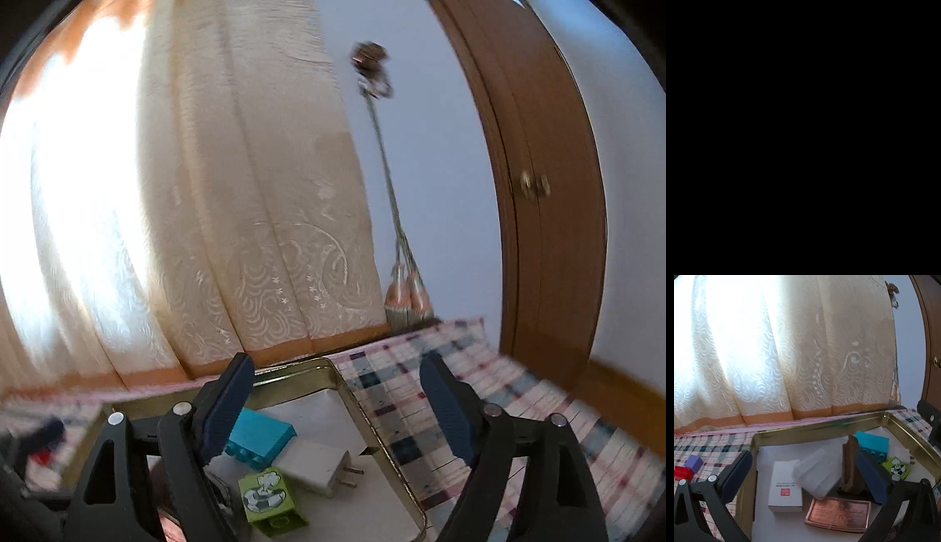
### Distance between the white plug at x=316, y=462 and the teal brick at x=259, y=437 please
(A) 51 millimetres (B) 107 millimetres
(A) 51 millimetres

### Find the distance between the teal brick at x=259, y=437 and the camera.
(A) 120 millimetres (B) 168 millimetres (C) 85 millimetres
(B) 168 millimetres

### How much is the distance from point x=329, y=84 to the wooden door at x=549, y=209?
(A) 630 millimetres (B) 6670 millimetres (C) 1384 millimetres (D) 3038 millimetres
(A) 630 millimetres

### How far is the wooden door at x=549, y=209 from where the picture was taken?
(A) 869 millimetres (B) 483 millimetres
(B) 483 millimetres

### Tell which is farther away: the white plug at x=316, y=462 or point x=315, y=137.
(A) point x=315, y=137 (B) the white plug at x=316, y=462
(A) point x=315, y=137

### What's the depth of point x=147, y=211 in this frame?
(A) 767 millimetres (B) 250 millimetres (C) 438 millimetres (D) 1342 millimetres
(B) 250 millimetres

